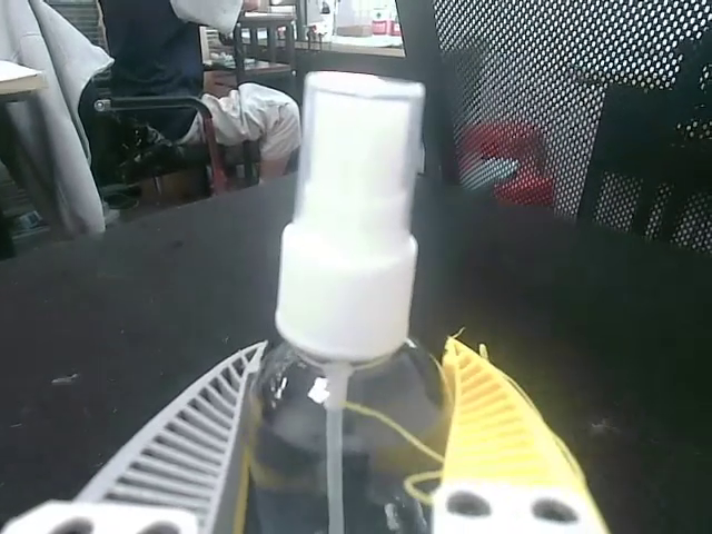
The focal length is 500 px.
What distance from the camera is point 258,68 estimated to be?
200.2cm

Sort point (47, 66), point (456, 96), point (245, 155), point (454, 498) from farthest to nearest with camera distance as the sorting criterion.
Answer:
point (245, 155) > point (47, 66) > point (456, 96) > point (454, 498)

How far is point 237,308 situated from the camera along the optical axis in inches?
11.32

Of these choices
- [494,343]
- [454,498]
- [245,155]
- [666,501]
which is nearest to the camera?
[454,498]

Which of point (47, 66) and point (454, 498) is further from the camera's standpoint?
point (47, 66)

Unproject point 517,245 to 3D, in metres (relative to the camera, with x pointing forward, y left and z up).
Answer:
(0.361, -0.125, 0.011)

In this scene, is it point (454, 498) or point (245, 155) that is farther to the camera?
point (245, 155)

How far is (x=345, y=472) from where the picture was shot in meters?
0.094

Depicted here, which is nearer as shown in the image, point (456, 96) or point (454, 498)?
point (454, 498)

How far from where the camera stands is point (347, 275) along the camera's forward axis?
8.6 centimetres

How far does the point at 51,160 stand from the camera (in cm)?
147.5

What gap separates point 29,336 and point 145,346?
6.3 cm

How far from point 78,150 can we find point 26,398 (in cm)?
148.2

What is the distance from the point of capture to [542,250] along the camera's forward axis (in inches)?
13.94

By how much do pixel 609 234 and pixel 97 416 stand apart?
34.6cm

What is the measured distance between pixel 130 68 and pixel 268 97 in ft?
1.606

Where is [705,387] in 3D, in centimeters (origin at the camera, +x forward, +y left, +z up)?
(23.7, -17.0, -5.9)

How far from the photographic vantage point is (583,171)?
14.82 inches

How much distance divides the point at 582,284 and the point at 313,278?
27.7 cm

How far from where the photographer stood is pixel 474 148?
43.3 cm

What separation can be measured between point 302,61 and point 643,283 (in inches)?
74.86

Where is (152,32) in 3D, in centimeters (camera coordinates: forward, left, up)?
(154.8, 57.7, 69.6)

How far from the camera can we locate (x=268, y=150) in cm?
195.1
